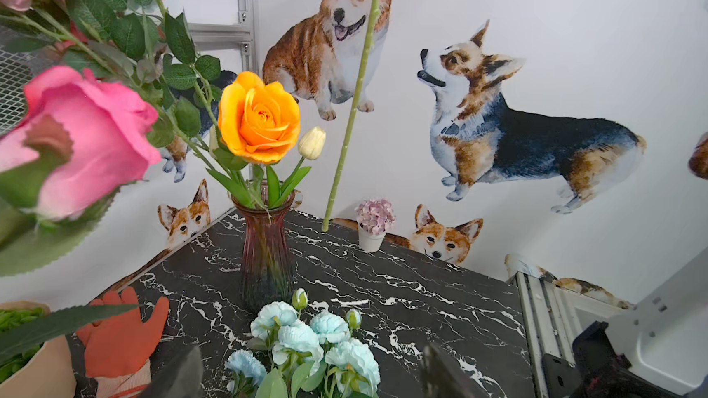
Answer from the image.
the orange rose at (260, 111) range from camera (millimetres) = 245
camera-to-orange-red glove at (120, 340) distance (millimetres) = 422
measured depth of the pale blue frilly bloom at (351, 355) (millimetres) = 374
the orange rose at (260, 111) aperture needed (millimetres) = 71
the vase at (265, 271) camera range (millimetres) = 451
